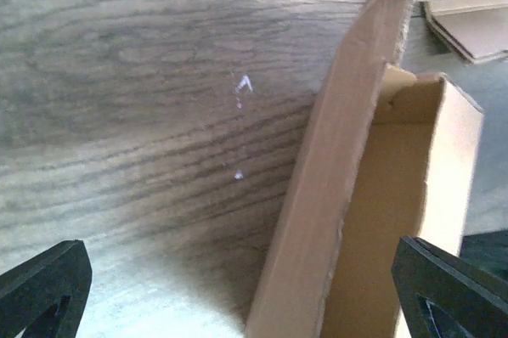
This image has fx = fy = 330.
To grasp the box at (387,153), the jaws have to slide right.
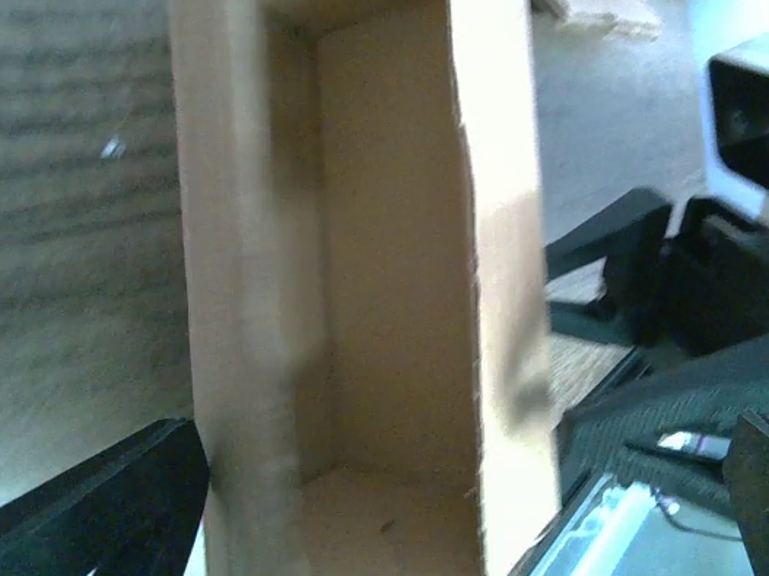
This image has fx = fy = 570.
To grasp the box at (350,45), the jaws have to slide left.
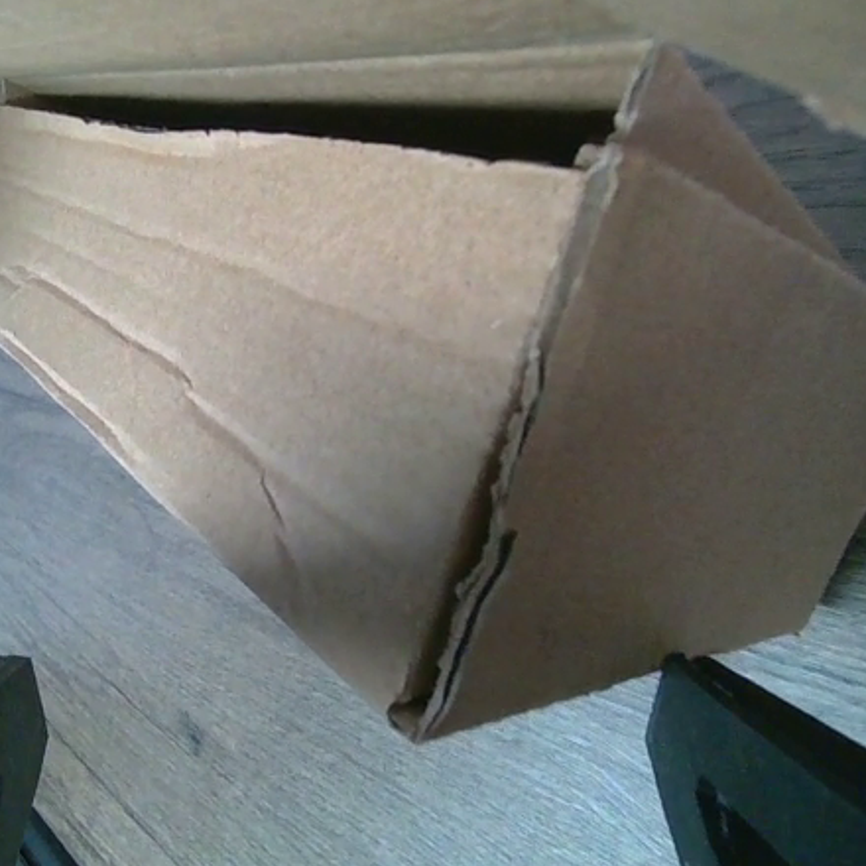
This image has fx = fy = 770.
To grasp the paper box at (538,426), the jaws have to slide right.
